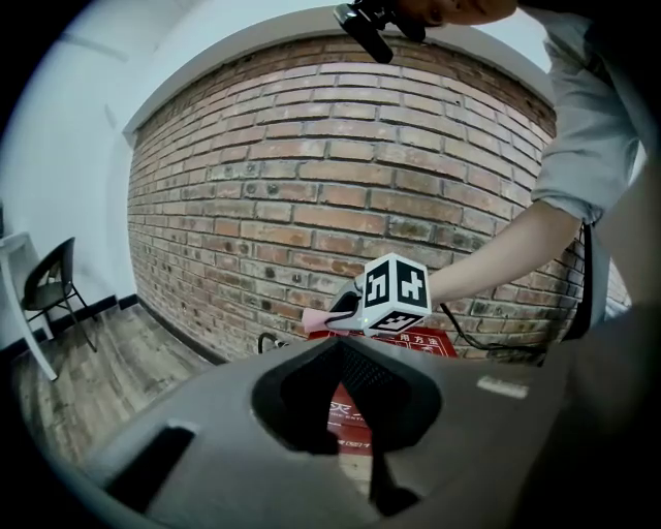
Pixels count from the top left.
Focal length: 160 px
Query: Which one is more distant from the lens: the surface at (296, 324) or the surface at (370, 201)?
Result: The surface at (296, 324) is further away.
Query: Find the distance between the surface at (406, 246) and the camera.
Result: It's about 0.362 m away.
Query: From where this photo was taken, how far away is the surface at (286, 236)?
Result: Around 0.411 m.
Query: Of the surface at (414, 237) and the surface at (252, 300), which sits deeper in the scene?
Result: Farther: the surface at (252, 300)
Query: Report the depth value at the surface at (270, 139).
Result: The camera is 0.360 m from the surface at (270, 139).
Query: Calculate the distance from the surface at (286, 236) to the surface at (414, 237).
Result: Just about 0.331 m.
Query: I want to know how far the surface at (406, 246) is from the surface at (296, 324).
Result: I get 0.399 m.
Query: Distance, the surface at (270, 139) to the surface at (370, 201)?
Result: Straight line: 0.339 m.
